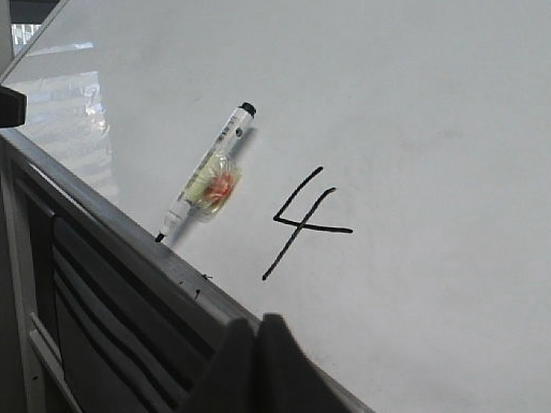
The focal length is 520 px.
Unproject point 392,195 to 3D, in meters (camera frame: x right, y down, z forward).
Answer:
(0.074, -0.007, 0.336)

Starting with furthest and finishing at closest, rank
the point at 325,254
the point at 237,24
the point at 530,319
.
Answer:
1. the point at 237,24
2. the point at 325,254
3. the point at 530,319

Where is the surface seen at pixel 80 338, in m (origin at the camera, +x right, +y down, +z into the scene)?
(-0.250, 0.170, 0.668)

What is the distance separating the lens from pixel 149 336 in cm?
47.3

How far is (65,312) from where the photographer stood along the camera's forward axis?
2.269 feet

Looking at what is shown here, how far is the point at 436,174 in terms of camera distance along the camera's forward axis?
0.327 m

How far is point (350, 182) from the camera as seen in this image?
14.12 inches

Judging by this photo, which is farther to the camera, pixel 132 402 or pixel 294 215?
pixel 132 402

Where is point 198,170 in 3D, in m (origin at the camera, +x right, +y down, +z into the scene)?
(-0.061, -0.029, 0.413)

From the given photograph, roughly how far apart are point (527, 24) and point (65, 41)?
617 mm

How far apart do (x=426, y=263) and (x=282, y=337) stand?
0.218 meters

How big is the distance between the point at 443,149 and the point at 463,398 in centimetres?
14.9

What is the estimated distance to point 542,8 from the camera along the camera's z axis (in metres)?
0.339

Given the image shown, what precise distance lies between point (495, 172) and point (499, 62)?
0.258ft

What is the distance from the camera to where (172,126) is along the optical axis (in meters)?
0.504

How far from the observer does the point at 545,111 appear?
30.8cm

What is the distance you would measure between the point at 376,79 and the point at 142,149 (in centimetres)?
24.3

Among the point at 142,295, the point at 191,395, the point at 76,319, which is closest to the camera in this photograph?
the point at 191,395

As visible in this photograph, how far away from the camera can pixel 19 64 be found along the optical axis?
79.4 cm

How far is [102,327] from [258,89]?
32.2 centimetres

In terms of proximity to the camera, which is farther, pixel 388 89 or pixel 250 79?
pixel 250 79

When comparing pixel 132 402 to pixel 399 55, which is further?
pixel 132 402

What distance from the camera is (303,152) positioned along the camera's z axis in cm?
39.4
